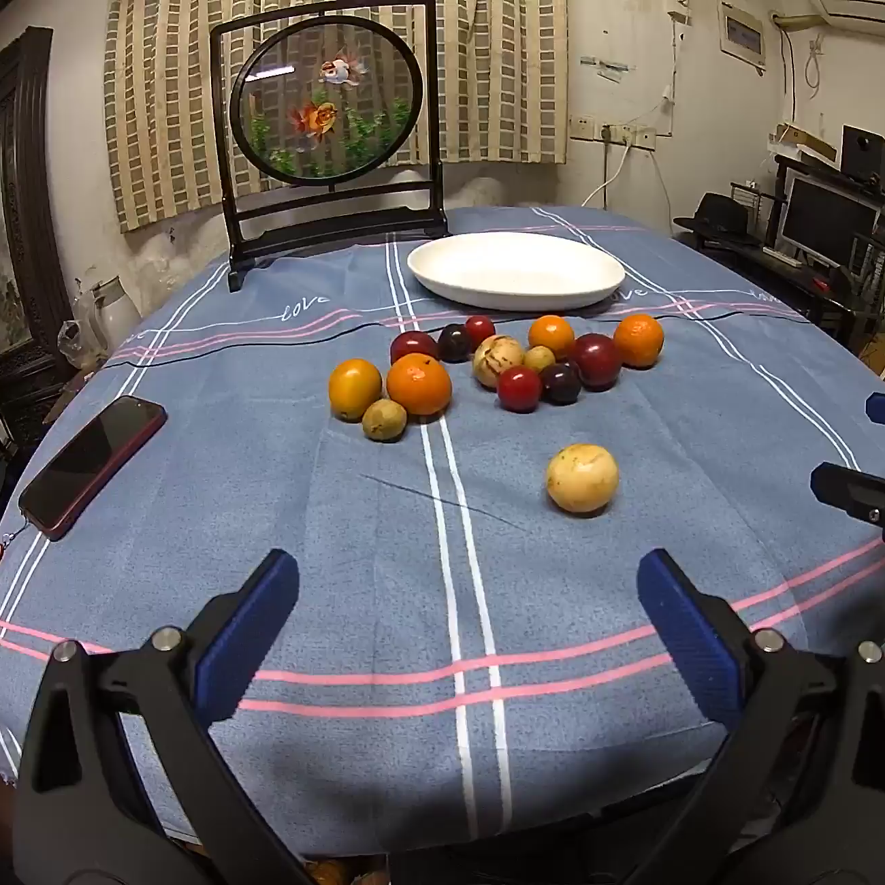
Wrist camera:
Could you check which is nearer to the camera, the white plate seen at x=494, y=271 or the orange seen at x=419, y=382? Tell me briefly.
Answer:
The orange sits closer.
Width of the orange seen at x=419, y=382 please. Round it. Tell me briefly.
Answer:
It measures about 2 inches.
